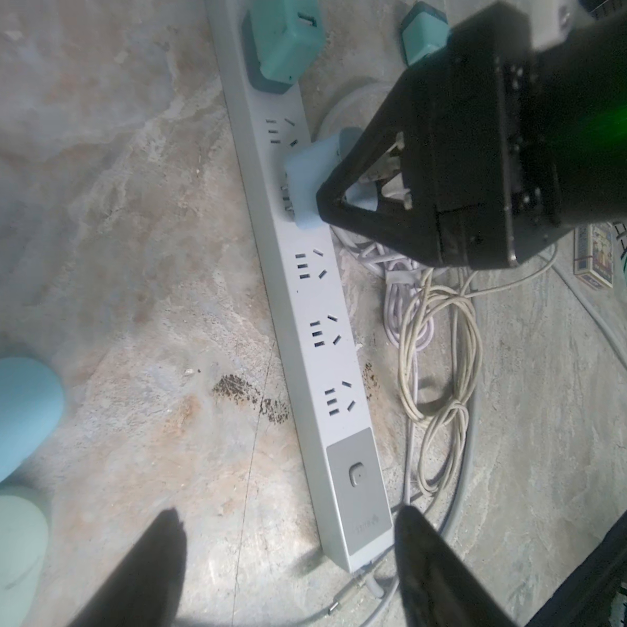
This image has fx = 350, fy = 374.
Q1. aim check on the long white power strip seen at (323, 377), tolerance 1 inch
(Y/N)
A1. N.

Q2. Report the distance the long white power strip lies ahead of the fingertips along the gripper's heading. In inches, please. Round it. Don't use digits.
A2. Five inches.

